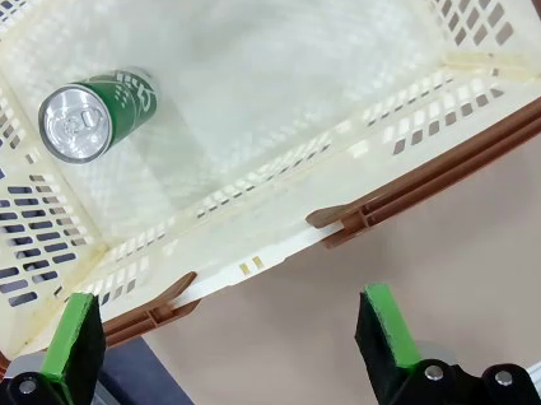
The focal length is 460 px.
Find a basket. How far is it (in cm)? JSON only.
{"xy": [351, 27], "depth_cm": 36.5}
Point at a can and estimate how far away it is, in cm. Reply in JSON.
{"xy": [94, 112], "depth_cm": 27.5}
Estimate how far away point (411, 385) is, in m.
0.09
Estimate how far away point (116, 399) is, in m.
1.58
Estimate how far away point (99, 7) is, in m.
0.39
